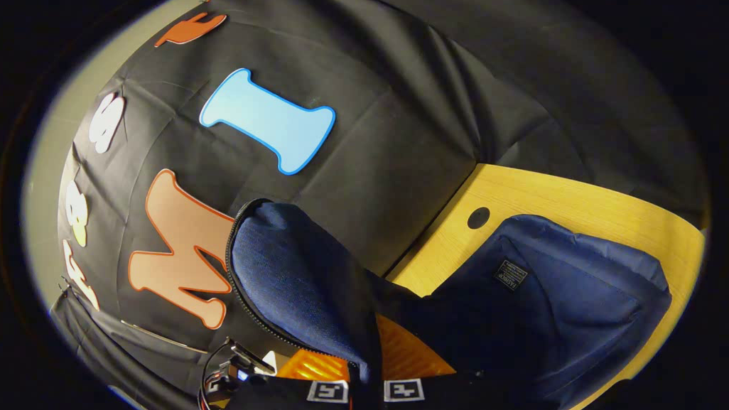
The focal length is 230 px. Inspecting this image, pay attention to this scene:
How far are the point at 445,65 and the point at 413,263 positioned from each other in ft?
1.811

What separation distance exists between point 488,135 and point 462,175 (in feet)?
0.462

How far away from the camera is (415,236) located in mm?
556

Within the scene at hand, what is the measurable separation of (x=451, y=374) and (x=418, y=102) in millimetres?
519

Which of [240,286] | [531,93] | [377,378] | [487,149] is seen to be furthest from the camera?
[487,149]

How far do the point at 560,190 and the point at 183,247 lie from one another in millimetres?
792

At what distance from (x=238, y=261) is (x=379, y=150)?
0.408 metres

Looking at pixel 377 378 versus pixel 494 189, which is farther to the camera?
pixel 494 189

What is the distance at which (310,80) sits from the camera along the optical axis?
407 mm

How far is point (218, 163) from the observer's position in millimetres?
400

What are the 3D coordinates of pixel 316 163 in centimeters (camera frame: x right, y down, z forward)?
(-9.5, -9.6, 44.0)

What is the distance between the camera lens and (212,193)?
401mm

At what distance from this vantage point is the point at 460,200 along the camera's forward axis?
53.9cm

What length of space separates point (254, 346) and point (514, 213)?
75.9cm

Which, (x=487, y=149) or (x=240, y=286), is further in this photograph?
(x=487, y=149)

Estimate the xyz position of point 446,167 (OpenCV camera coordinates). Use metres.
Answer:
(0.196, -0.105, 0.514)

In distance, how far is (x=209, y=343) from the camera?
43.2 cm

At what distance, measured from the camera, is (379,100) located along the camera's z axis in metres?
0.435

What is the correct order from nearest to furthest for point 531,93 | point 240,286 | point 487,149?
point 240,286, point 531,93, point 487,149

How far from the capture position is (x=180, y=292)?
0.387m

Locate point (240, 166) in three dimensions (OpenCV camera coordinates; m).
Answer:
(-0.255, -0.094, 0.413)

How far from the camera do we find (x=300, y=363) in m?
0.075

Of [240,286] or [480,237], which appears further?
[480,237]
